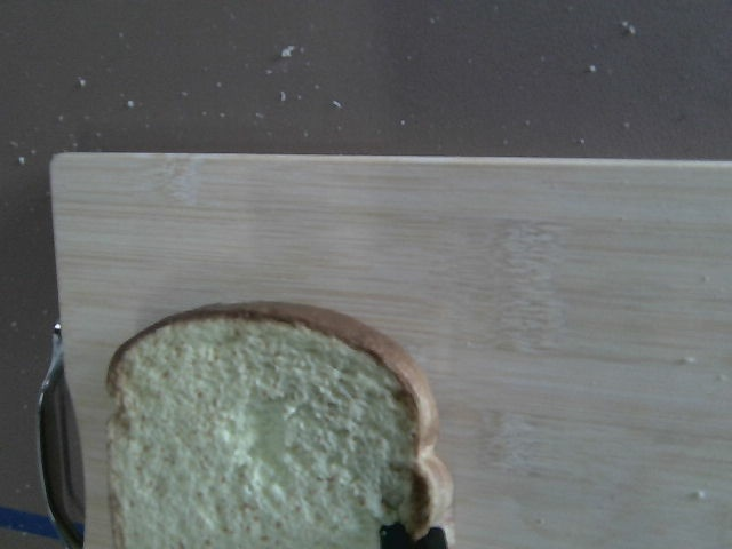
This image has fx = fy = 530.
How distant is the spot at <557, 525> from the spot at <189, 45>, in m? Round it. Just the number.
0.20

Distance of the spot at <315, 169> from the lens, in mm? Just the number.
161

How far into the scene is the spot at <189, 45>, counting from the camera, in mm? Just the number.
181

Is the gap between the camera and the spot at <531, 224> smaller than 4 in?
no

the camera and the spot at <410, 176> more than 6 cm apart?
yes

